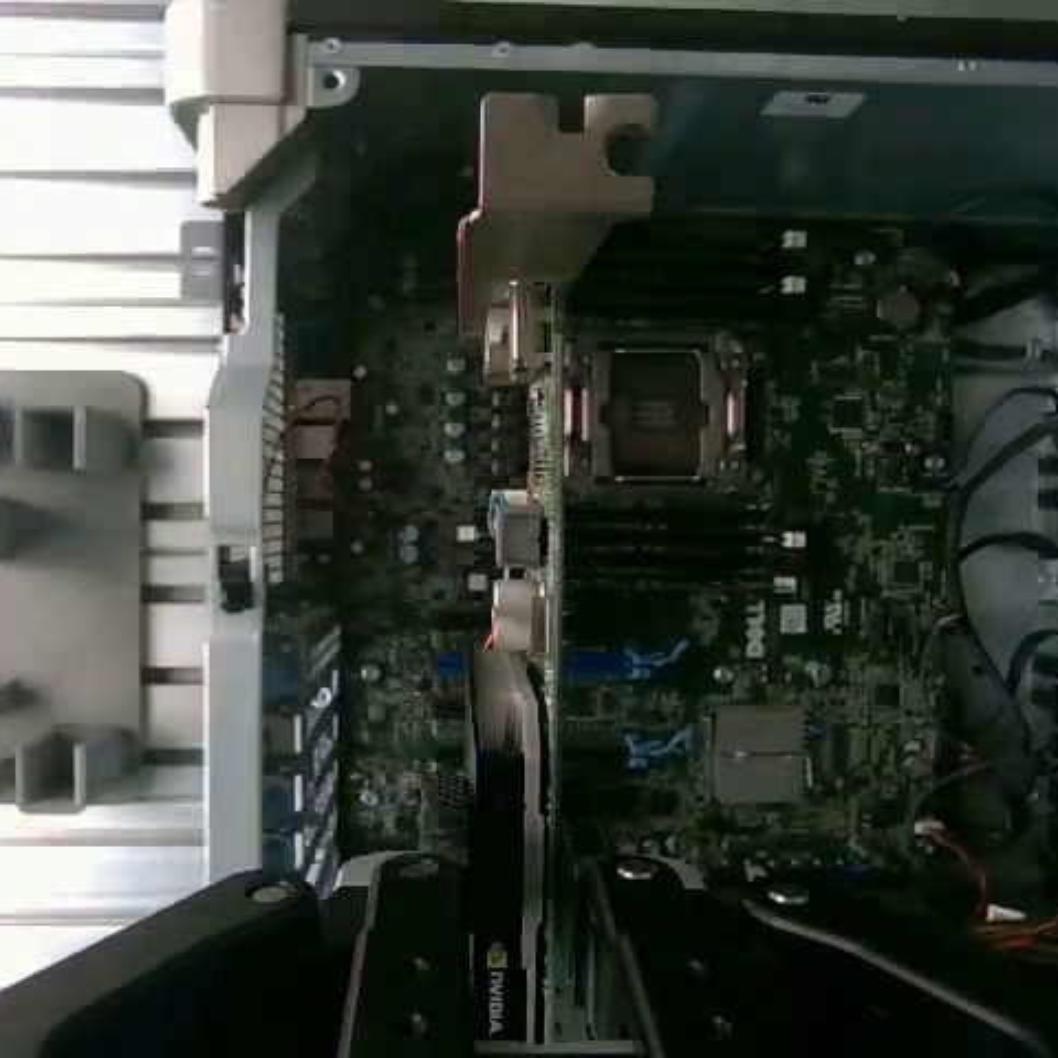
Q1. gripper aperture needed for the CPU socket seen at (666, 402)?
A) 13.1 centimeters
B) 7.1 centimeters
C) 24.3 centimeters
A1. B

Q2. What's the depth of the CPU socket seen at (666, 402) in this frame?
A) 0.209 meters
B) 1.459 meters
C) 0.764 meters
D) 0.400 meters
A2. D

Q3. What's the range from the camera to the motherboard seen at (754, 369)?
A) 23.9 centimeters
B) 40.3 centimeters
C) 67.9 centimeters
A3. B

